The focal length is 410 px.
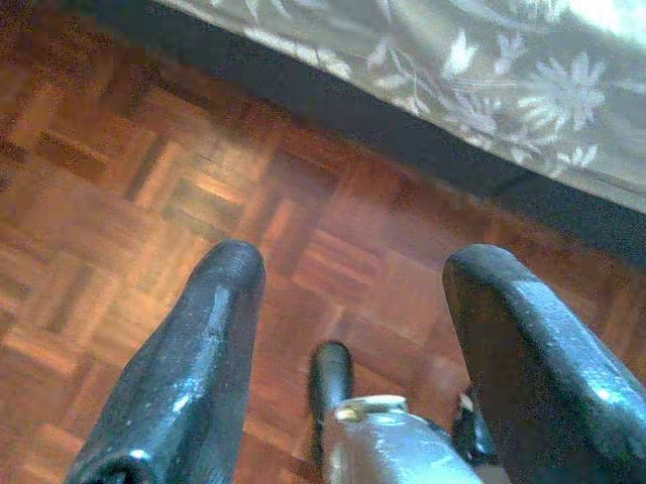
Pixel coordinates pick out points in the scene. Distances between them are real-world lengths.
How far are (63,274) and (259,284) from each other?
724 mm

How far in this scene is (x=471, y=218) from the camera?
2.326 feet

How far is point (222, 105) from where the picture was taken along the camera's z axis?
2.373ft

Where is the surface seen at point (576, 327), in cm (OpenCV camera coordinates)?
(3.9, 1.4, 6.5)

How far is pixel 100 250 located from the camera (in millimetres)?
681

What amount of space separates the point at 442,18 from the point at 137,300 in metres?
0.601

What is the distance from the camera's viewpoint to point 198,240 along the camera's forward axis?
691 mm

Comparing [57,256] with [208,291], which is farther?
[57,256]

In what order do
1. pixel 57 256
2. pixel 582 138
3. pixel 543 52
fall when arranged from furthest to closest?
pixel 57 256
pixel 582 138
pixel 543 52

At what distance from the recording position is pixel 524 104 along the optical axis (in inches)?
17.06

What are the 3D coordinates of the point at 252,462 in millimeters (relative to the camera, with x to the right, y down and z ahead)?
(-127, 357, 648)

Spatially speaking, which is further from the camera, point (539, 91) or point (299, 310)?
point (299, 310)

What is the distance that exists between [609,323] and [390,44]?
599 millimetres

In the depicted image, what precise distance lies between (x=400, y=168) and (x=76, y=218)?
56.5 cm

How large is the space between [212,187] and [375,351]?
0.394 m

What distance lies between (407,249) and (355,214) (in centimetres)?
10.7

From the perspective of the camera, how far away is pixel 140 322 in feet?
2.186

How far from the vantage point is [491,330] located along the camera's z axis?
0.080 m

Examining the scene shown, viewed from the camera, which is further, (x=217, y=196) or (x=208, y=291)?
(x=217, y=196)

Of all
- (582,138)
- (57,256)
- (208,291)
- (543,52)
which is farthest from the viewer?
(57,256)

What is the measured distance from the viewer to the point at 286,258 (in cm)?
69.5

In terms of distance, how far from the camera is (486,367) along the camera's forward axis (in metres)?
0.082

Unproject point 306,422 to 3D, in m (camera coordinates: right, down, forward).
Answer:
(-0.042, 0.297, 0.659)
